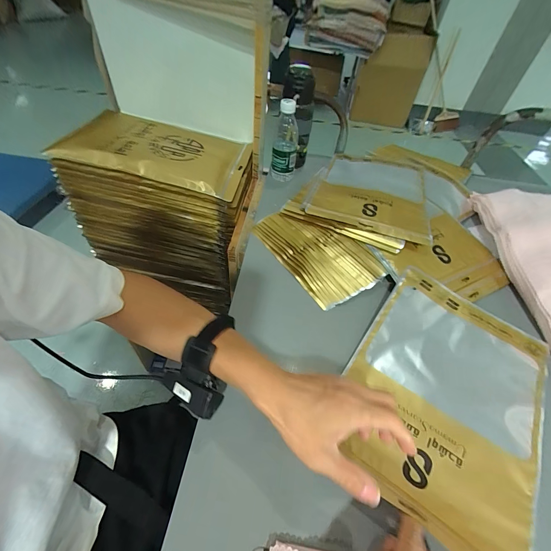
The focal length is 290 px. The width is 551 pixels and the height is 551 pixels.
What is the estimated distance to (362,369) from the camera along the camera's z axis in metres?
0.412

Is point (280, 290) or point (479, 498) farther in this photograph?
point (280, 290)

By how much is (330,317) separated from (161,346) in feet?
1.199

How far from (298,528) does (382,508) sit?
3.71 inches

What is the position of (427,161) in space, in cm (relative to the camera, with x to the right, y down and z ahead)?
(41.8, -31.4, 78.8)

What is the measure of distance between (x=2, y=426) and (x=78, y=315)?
0.104m

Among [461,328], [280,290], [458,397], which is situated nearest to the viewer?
[458,397]

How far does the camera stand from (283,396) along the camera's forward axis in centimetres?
28.1

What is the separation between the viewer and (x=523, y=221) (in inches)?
22.94

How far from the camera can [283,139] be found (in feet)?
2.264

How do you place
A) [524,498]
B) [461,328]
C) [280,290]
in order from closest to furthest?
[524,498]
[461,328]
[280,290]

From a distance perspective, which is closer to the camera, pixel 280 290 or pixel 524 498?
pixel 524 498

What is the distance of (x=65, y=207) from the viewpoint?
2.000 feet

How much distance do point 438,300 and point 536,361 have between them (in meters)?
0.159

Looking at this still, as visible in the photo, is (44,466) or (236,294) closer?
(44,466)

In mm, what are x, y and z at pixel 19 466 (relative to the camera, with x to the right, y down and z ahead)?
(-234, 175, 262)

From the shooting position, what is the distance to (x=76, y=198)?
0.591 m

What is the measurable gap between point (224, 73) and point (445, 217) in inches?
22.15

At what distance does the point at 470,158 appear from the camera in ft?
2.623

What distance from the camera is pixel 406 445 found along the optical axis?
28.4cm

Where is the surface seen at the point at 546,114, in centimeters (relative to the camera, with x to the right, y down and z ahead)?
(67.0, -39.9, 71.0)

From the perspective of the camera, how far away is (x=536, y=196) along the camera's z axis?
627 millimetres

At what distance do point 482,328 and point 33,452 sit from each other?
0.611 meters
